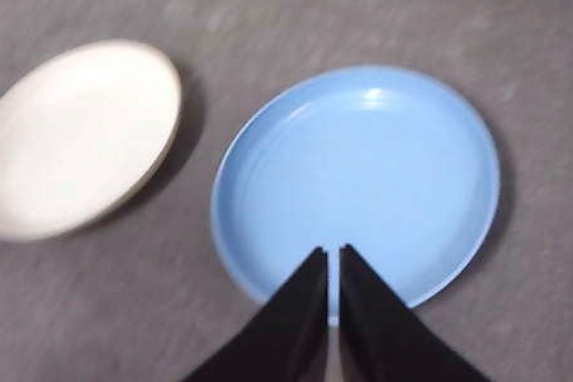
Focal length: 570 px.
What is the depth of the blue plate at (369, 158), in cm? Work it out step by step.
Real size ≈ 19.9 cm
Edges: (212, 224), (497, 160)
Size in the image = √((497 - 212)² + (224 - 160)²) = 292 px
Depth = focal length · real size / size in the image = 570 · 19.9 / 292 = 38.8 cm
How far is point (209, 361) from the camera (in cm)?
7.8
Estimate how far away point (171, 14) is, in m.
0.59
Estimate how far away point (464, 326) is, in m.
0.34
